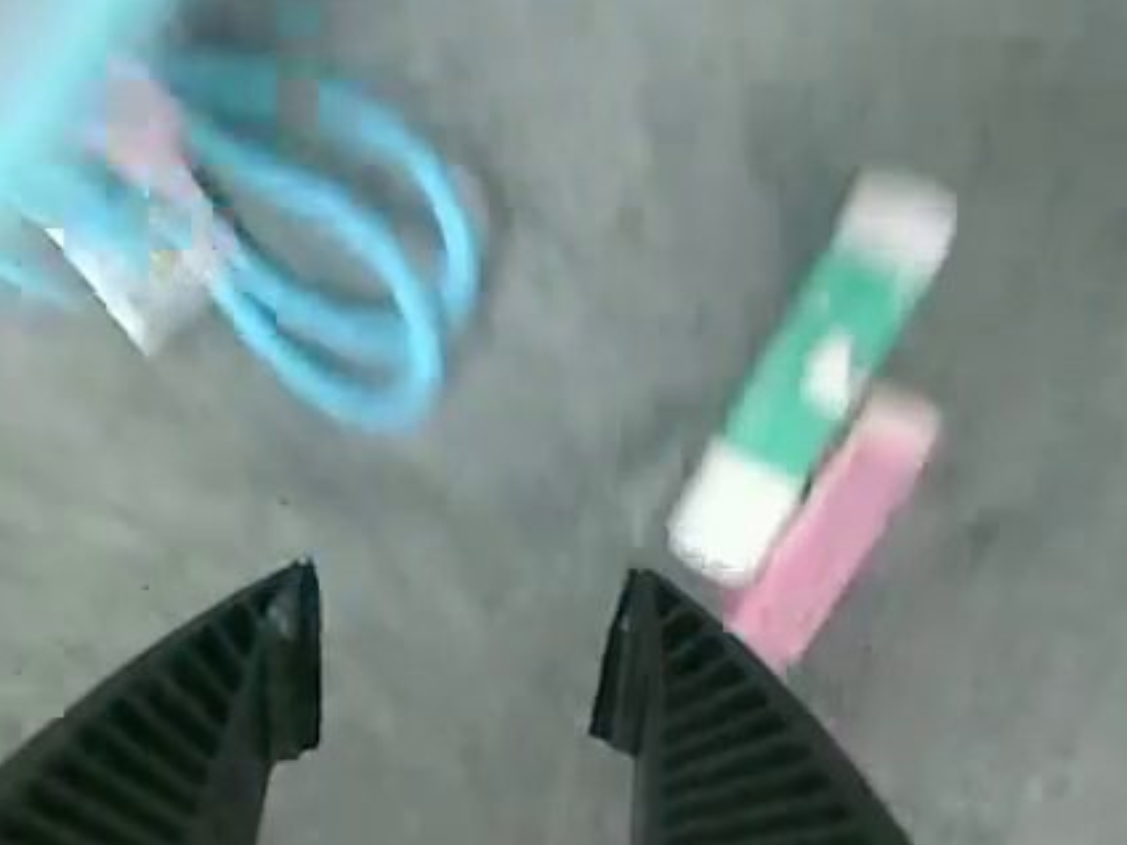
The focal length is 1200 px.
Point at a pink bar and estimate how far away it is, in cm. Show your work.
Location: (835, 530)
Endpoints: (804, 502), (869, 548)
Apparent size = sqrt((869 - 804)^2 + (548 - 502)^2) = 80 px
Physical size ≈ 1.6 cm
Depth = focal length * physical size / apparent size = 1200 * 1.6 / 80 = 24.0 cm
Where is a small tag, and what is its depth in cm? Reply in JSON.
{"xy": [152, 261], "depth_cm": 23.6}
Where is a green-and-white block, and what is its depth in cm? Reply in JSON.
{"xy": [817, 381], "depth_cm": 23.2}
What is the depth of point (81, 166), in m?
0.230
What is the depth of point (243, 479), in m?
0.247
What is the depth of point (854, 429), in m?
0.238
